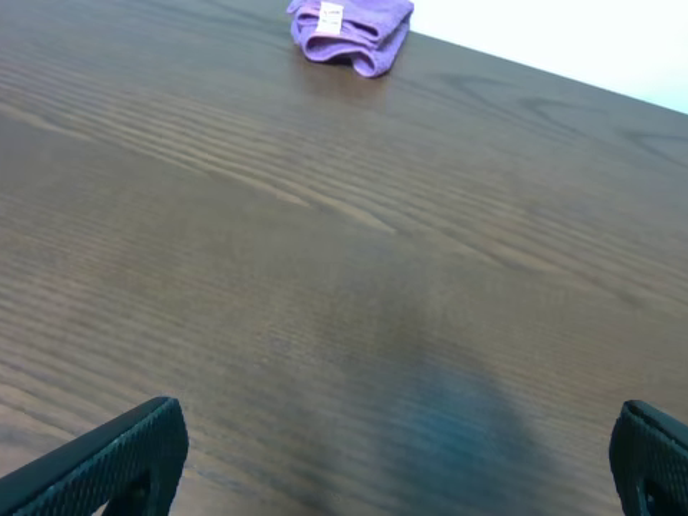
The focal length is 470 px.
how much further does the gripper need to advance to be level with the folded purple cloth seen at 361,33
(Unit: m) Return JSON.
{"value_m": 0.407}
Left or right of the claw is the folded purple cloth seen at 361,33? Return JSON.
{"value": "left"}
